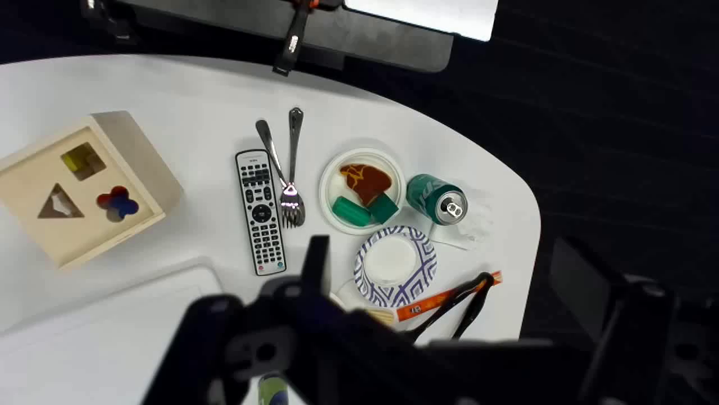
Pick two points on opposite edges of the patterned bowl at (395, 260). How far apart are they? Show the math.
Actual size ≈ 15.1 cm
Edges: (364, 296), (425, 235)
Size in pixels = √((425 - 364)² + (296 - 235)²) = 86 px
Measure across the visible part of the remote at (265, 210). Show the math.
Actual size ≈ 4.9 cm
Edges: (245, 214), (277, 209)
Size in pixels = √((277 - 245)² + (214 - 209)²) = 32 px
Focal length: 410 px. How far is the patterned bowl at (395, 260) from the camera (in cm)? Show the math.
Distance = focal length · actual size / size in pixels = 410 · 15.1 / 86 = 72.0 cm
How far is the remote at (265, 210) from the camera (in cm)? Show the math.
Distance = focal length · actual size / size in pixels = 410 · 4.9 / 32 = 62.8 cm
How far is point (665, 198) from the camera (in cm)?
194.8
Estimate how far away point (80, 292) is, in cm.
62.7
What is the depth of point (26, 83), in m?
0.551
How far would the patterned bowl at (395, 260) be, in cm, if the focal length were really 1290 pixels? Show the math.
Distance = focal length · actual size / size in pixels = 1290 · 15.1 / 86 = 226.5 cm
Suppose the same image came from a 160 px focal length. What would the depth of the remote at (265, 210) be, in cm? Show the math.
Distance = focal length · actual size / size in pixels = 160 · 4.9 / 32 = 24.5 cm
